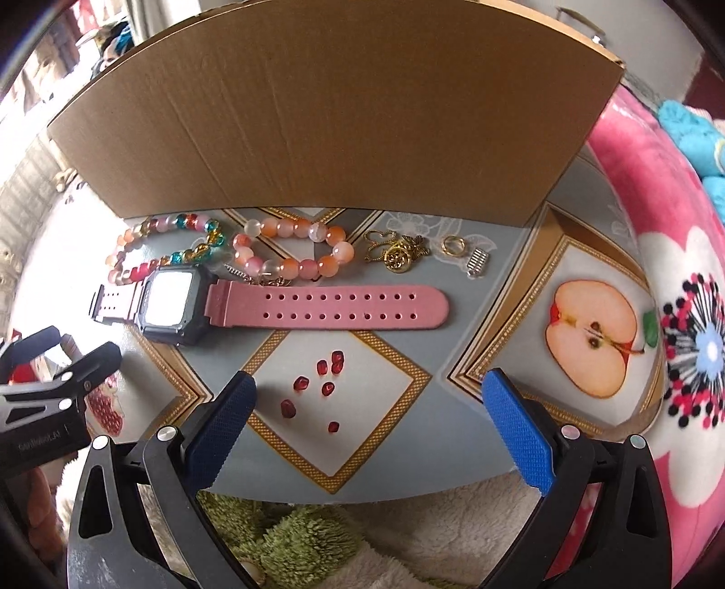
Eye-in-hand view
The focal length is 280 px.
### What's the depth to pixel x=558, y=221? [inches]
5.6

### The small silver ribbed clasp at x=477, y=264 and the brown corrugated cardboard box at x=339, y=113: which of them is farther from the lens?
small silver ribbed clasp

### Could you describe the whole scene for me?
A gripper with blue pads reaches over a table surface printed with framed pictures of fruit. A pink-strapped watch, two beaded bracelets and some small gold and silver jewellery pieces lie in front of a large brown box. Pink floral fabric is visible on the right, with fluffy green and pale material below.

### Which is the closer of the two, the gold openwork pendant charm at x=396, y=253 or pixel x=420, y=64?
pixel x=420, y=64

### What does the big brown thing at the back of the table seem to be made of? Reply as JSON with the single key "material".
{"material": "cardboard"}

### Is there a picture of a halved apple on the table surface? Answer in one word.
Yes

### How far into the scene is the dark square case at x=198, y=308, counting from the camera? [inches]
4.4

